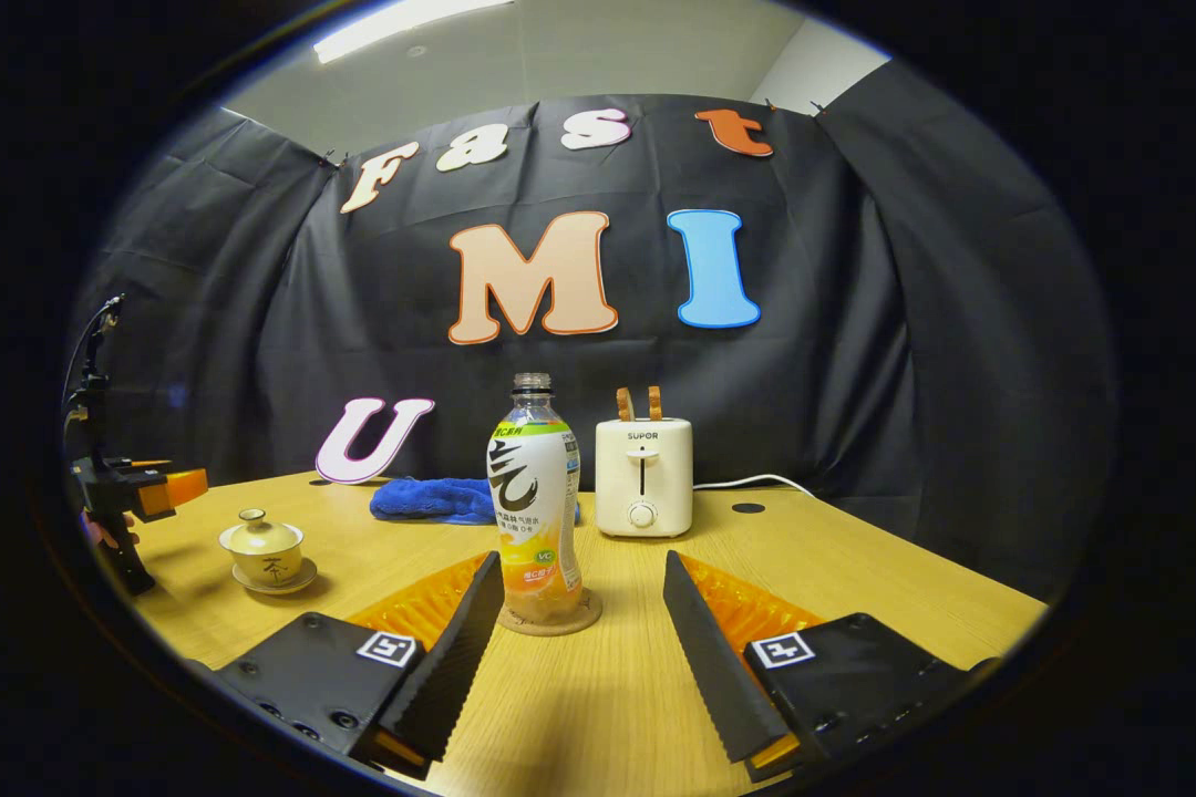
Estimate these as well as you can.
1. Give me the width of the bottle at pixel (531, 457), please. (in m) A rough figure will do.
I'd estimate 0.06 metres.
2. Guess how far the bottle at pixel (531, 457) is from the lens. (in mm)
Around 216 millimetres.
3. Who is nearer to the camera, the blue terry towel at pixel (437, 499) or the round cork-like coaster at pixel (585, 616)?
the round cork-like coaster
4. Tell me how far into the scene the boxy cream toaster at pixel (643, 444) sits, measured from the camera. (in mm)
Maybe 430 millimetres.
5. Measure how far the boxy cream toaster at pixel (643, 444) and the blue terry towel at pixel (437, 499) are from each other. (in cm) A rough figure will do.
Straight line: 31 centimetres.
